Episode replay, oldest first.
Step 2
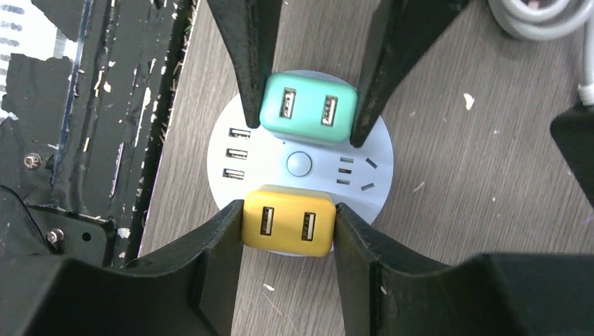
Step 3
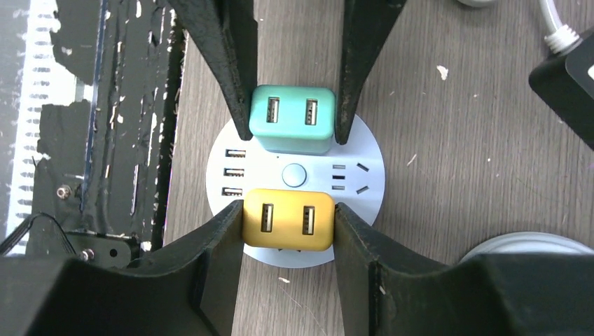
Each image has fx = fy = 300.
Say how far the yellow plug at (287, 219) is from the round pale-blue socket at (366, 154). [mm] 77 millimetres
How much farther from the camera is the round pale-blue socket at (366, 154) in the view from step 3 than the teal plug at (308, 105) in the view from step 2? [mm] 56 millimetres
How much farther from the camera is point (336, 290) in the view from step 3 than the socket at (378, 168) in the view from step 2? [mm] 44 millimetres
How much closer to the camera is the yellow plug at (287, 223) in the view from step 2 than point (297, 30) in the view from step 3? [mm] 94 millimetres
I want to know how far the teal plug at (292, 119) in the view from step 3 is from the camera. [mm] 139 millimetres
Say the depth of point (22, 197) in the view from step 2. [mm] 209 millimetres
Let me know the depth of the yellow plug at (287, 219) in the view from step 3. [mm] 129 millimetres
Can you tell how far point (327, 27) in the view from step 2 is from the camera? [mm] 198 millimetres
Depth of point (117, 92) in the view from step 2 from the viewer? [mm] 207 millimetres
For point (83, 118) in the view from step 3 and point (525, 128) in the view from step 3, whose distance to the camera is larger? Point (83, 118) in the view from step 3
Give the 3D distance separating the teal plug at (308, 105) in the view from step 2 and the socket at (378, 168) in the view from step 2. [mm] 65 millimetres
